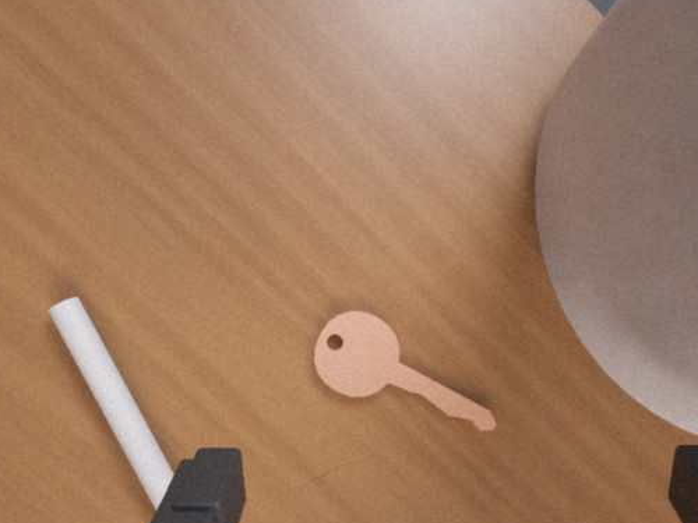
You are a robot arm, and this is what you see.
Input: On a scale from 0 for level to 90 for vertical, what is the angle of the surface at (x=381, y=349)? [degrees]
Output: 0 deg.
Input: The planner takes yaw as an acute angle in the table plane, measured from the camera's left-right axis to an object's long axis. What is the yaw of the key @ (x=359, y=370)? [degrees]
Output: 19 deg.
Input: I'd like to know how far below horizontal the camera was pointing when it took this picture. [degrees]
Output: 81 deg.
